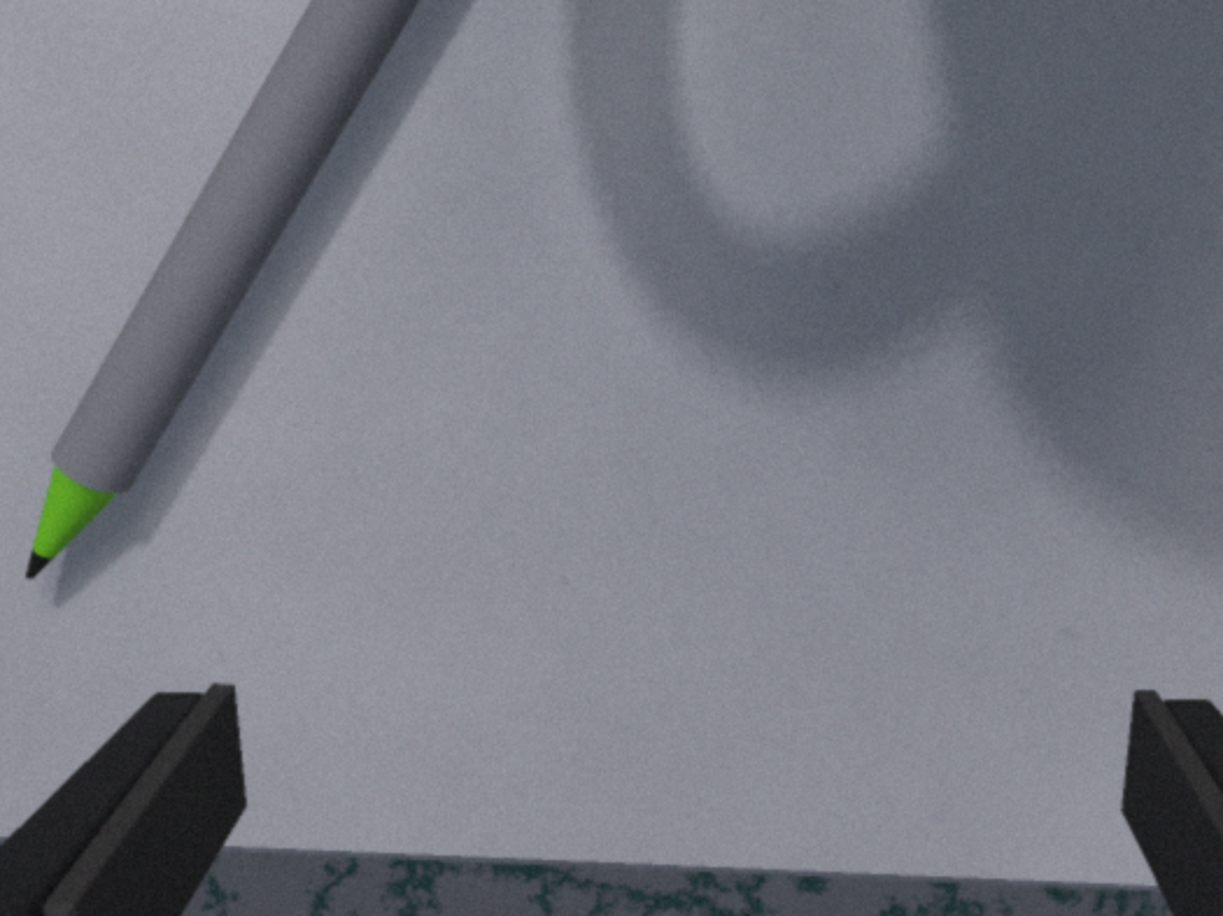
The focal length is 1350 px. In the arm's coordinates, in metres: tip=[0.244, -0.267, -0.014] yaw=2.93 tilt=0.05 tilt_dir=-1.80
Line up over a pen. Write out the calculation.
Pen: at (262, 180)
Where the gripper would land: (696, 551)
Offset right in the image ≈ -0.041 m
Offset up in the image ≈ 0.039 m
Image right, in the arm's axes = (cos(yaw), sin(yaw)) = (cos(2.93), sin(2.93)) = (-0.978, 0.210)
Image up, in the arm's axes = (-sin(yaw), cos(yaw)) = (-0.210, -0.978)
Move = offset right * image right + offset up * image up = -0.041 * (-0.978, 0.210) + 0.039 * (-0.210, -0.978) = (0.032, -0.047) m
Goal = tip + move = (0.244, -0.267) + (0.032, -0.047) = (0.276, -0.314) m
Length of the move = sqrt(0.032^2 + (-0.047)^2) = 0.057 m
Already lined up (within 0.02 m)? 0.057 >= 0.02, so no
